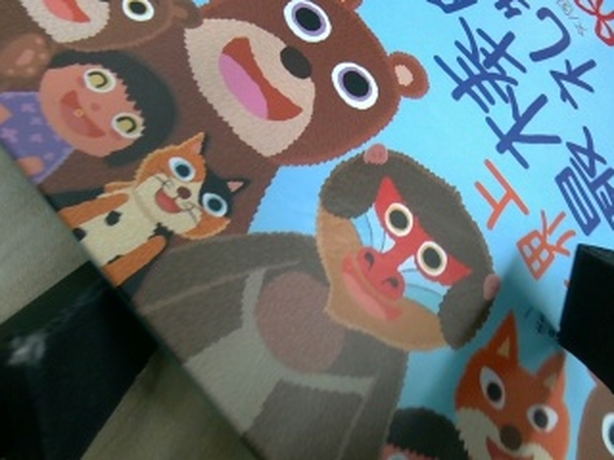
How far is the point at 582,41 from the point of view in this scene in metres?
0.16

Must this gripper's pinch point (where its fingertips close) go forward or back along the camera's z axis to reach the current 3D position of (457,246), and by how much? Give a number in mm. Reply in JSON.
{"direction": "back", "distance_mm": 21}

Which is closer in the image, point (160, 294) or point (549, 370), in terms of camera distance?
point (160, 294)

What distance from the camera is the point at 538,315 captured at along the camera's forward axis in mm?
96

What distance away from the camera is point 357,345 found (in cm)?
7.6

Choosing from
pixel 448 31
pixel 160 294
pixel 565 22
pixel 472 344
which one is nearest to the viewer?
pixel 160 294

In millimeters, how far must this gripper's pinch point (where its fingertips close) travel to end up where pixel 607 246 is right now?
74

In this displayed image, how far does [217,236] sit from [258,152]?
0.062 ft

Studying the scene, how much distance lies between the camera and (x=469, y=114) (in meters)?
0.11

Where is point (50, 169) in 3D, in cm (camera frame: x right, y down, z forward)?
(-4.0, -0.9, 6.6)

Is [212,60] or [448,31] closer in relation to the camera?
[212,60]

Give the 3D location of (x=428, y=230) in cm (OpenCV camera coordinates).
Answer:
(2.7, 0.0, 9.0)

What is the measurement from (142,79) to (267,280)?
4.3 cm

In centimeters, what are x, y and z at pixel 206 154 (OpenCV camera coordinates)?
(-1.8, -1.4, 7.7)

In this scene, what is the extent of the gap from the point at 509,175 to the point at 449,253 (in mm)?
32

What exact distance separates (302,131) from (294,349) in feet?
0.14

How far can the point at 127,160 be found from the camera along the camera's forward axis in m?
0.07

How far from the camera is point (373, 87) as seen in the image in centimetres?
9.6

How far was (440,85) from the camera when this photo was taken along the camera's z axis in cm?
10.5

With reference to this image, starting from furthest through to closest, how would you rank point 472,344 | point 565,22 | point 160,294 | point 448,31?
point 565,22
point 448,31
point 472,344
point 160,294

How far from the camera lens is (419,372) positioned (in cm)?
8.0

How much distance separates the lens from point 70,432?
0.193 ft

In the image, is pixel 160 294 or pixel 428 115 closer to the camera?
pixel 160 294

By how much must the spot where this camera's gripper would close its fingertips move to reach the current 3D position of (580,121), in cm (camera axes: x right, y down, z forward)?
(7.7, -4.4, 2.2)

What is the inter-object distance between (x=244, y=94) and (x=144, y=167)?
2.5cm

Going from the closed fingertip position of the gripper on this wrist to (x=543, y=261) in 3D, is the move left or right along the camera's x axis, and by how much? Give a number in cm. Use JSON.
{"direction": "right", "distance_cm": 4.5}

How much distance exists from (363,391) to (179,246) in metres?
0.04
